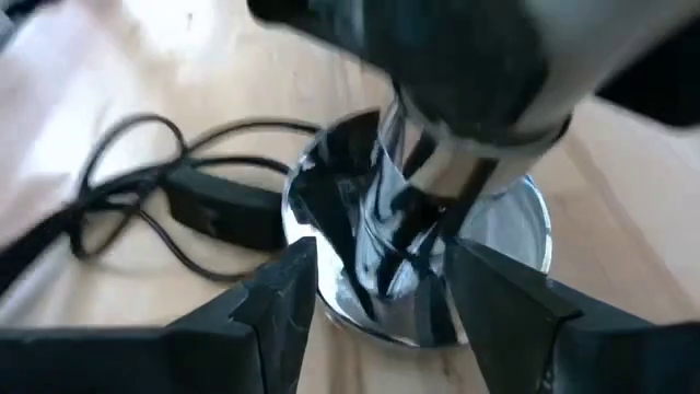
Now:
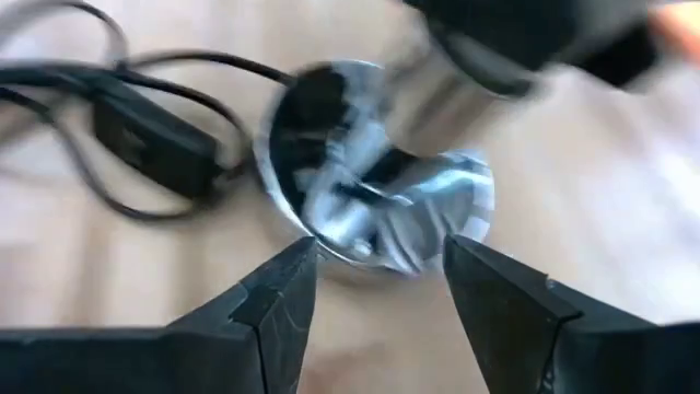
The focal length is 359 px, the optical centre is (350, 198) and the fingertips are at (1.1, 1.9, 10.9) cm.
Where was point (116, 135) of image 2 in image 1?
[189, 211]
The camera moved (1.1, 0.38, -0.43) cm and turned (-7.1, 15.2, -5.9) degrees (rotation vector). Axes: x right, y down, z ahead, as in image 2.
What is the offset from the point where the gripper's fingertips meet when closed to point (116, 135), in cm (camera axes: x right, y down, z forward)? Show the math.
Match in image 1: (189, 211)
Lens distortion: too large to triangulate
Depth ≈ 15.4 cm
Right of the camera ≈ -10.2 cm
Down from the camera ≈ -2.7 cm
From the fingertips = (right, down, depth) − fingertips = (-10.2, -2.7, 15.4) − (1.1, 1.9, 10.9) = (-11.3, -4.6, 4.5) cm
Between the fingers? no
